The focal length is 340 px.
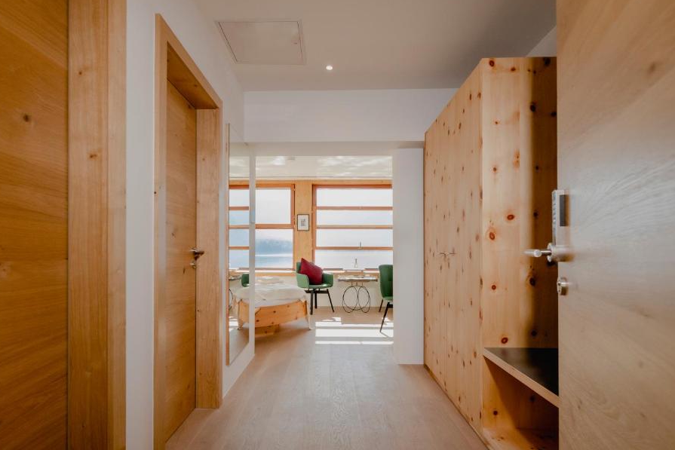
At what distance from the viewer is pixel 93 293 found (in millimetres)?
1131

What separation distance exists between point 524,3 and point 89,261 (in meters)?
2.70

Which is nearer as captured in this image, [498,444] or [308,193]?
[498,444]

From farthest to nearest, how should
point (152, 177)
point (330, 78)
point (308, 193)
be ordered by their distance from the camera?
point (308, 193), point (330, 78), point (152, 177)

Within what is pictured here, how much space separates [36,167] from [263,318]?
3.37 meters

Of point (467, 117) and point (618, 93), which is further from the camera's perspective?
point (467, 117)

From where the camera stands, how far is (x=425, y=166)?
329cm

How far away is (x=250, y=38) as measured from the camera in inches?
96.3

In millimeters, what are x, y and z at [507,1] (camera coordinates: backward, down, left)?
(-2155, -1362, -1034)

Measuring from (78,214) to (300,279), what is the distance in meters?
4.72

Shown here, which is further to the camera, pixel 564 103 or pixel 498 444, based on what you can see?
pixel 498 444

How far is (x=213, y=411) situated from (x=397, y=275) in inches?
78.6

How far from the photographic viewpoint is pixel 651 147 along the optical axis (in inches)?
26.3

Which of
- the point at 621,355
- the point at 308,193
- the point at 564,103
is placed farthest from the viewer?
the point at 308,193

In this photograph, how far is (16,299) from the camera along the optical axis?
944 millimetres

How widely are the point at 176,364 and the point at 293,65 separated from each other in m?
2.41

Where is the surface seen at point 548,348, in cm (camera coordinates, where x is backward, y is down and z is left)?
(-189, 69, -117)

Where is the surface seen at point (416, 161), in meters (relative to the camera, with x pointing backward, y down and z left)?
(-3.44, -0.63, -0.79)

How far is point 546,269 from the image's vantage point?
75.0 inches

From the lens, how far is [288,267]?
267 inches

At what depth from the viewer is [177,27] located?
1785 mm

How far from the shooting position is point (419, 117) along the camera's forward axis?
131 inches

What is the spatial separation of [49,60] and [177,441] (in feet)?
6.33
